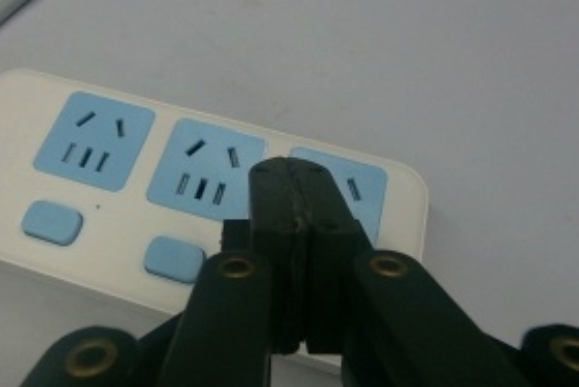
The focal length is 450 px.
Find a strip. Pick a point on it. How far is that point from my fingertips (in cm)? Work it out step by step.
Where the fingertips would meet: at (280, 195), depth ~ 11.2 cm
Strip: at (118, 191), depth ~ 14.9 cm
Ahead = object depth - fingertip depth = 14.9 - 11.2 = 3.7 cm
Right of the fingertips ~ -5.1 cm
Down from the fingertips ~ 0.1 cm
Distance = sqrt(ahead**2 + right**2 + down**2) = sqrt(3.7**2 + (-5.1)**2 + 0.1**2) = 6.3 cm
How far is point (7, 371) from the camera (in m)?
0.152
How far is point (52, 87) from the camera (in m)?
0.169
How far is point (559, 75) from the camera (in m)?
0.208
